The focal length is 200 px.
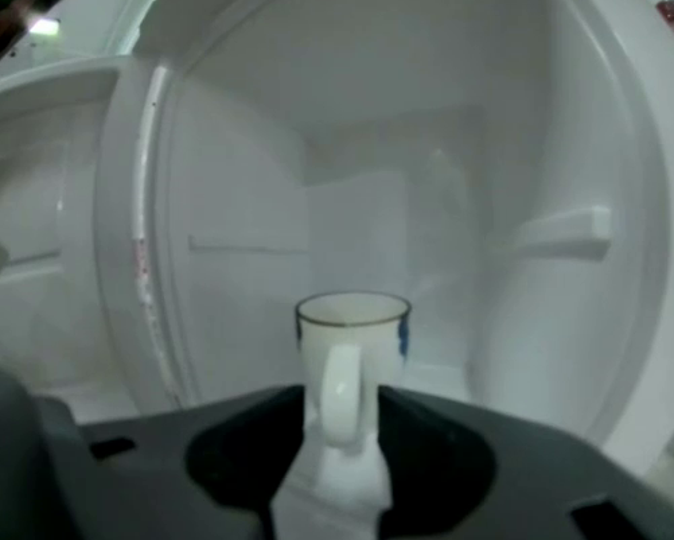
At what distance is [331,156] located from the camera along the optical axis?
228mm

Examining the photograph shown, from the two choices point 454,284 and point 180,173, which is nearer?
point 180,173

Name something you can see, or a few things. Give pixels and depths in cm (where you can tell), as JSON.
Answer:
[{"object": "cup", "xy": [355, 327]}, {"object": "cupboard", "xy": [376, 220], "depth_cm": 21.4}]

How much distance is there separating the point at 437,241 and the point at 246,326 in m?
0.204

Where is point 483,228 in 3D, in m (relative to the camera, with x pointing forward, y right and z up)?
(0.163, 0.134, 0.041)

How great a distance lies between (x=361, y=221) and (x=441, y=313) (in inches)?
5.08

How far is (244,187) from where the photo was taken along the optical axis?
0.593ft

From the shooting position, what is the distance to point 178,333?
13.0cm

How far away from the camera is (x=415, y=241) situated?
0.197 meters

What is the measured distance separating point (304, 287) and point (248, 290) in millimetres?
81

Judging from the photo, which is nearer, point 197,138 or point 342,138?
point 197,138

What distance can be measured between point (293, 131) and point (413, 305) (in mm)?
245

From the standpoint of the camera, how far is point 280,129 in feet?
0.682

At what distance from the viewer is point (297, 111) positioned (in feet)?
0.629

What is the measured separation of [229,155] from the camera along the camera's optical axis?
0.163m

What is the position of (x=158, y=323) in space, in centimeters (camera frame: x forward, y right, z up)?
(12.7, -14.3, -3.9)

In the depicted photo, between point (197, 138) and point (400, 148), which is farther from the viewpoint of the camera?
point (400, 148)

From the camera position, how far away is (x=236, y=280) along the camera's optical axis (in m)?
0.176
